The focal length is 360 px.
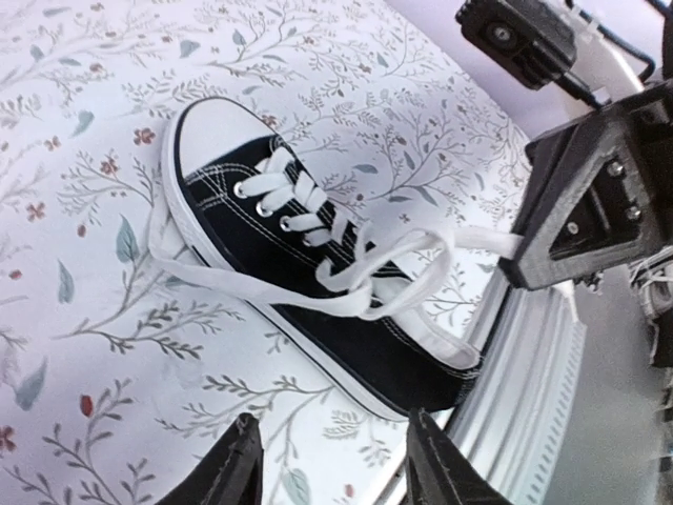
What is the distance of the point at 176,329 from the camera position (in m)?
0.182

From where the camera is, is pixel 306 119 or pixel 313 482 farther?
pixel 306 119

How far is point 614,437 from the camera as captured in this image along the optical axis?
32.3 centimetres

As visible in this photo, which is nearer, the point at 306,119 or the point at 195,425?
the point at 195,425

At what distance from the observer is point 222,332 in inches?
7.63

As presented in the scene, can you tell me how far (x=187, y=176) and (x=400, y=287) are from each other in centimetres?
13.7

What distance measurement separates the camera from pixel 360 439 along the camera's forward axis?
200 millimetres

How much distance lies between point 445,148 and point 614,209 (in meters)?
0.282

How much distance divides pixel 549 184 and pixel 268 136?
0.164 m

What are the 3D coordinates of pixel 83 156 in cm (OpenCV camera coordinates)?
(-16.7, -6.1, 19.5)

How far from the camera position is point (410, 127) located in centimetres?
37.4

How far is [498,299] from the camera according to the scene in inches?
12.48

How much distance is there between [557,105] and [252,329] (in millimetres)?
625

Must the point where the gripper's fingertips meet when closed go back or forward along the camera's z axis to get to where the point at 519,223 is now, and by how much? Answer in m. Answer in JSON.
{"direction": "forward", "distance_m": 0.037}

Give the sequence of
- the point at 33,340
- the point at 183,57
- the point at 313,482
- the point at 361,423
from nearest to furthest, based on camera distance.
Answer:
the point at 33,340 → the point at 313,482 → the point at 361,423 → the point at 183,57

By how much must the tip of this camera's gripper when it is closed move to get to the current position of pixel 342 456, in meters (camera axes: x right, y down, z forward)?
(0.005, 0.073, 0.097)

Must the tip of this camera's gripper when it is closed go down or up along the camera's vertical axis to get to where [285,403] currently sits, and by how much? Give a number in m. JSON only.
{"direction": "down", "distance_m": 0.037}

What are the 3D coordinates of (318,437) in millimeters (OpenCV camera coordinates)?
(-9, 111, 190)

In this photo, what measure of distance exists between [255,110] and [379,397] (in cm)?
23.7

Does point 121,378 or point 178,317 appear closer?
point 121,378

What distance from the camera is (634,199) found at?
0.370ft

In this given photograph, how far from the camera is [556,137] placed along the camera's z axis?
0.460ft

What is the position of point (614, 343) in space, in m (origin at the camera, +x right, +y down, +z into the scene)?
(0.418, 0.142, 0.407)

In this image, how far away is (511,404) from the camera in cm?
26.6

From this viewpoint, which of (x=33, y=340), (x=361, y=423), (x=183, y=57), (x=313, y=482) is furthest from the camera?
(x=183, y=57)

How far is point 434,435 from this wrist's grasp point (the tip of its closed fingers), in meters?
0.030

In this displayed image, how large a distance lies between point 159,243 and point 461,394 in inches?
7.71
